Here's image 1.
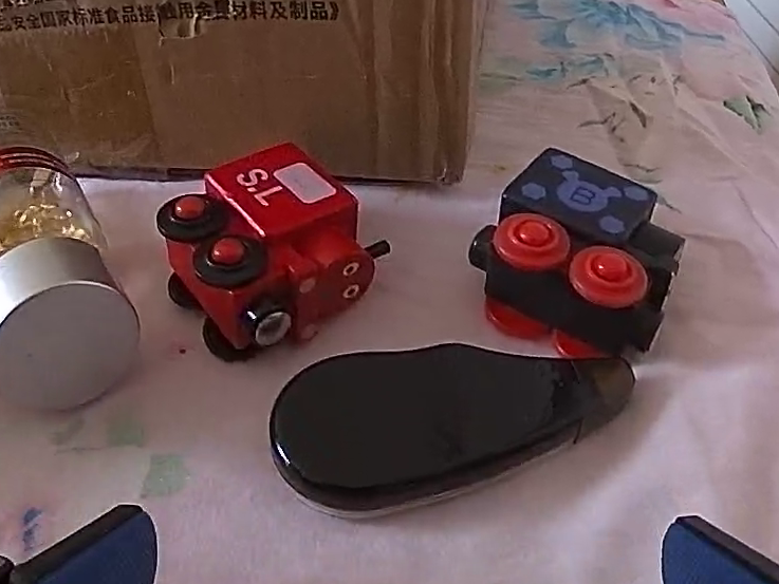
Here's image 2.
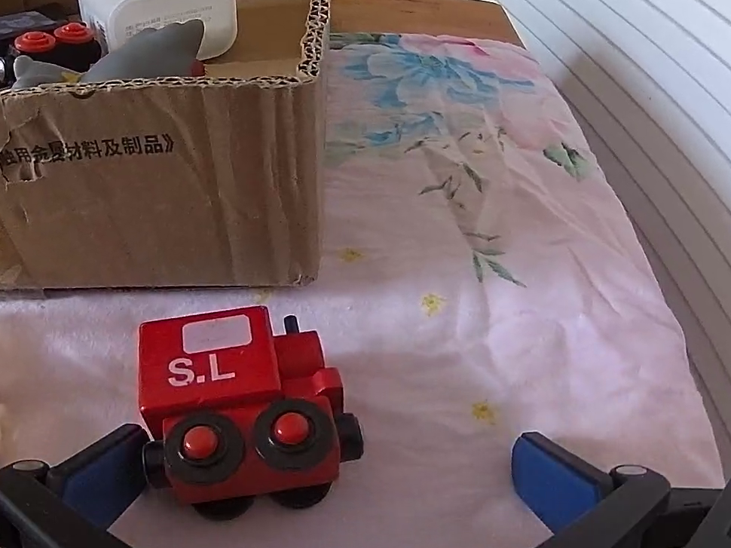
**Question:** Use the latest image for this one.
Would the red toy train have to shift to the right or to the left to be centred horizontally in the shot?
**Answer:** Right.

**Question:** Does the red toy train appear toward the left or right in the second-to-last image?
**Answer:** Left.

